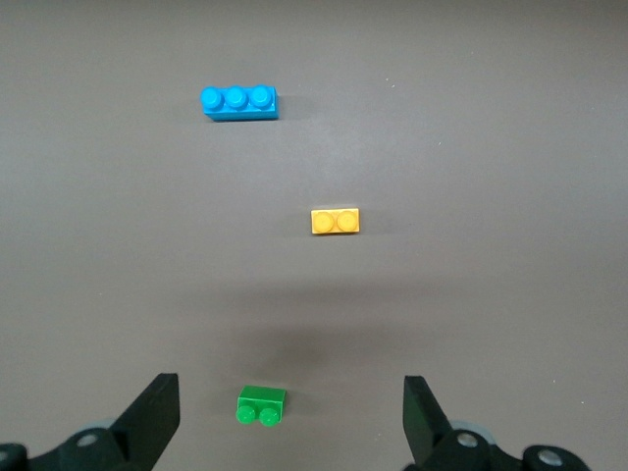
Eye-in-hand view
If the robot clears objects from left to right in the image, which does it pick first, the yellow block seen at <335, 221> or the blue three-stud brick seen at <239, 101>?
the blue three-stud brick

In the camera's view, shifting the gripper which way, left or right, would widen the sideways gap to the green two-stud brick seen at <262, 404>?
right

If a scanner moves across this frame right to left, which of the yellow block seen at <335, 221> or the blue three-stud brick seen at <239, 101> gets scanned earlier?
the yellow block

